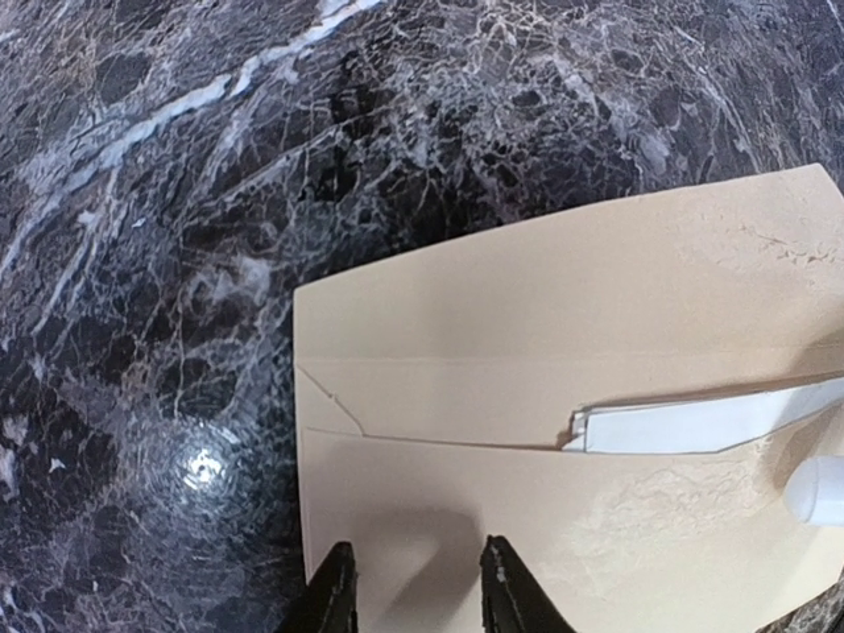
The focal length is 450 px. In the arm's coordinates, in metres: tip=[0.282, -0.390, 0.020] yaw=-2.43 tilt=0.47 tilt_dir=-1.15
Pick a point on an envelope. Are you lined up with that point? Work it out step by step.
Envelope: at (450, 356)
Where the gripper would land: (419, 549)
Offset right in the image ≈ 0.007 m
Offset up in the image ≈ 0.045 m
Image right, in the arm's axes = (cos(yaw), sin(yaw)) = (cos(-2.43), sin(-2.43)) = (-0.757, -0.653)
Image up, in the arm's axes = (-sin(yaw), cos(yaw)) = (0.653, -0.757)
Move = offset right × image right + offset up × image up = 0.007 × (-0.757, -0.653) + 0.045 × (0.653, -0.757) = (0.024, -0.039) m
Target = tip + move = (0.282, -0.390) + (0.024, -0.039) = (0.306, -0.429) m
Distance to move = √(0.024² + (-0.039)²) = 0.046 m
Lined up (within 0.02 m)? 0.046 ≥ 0.02, so no
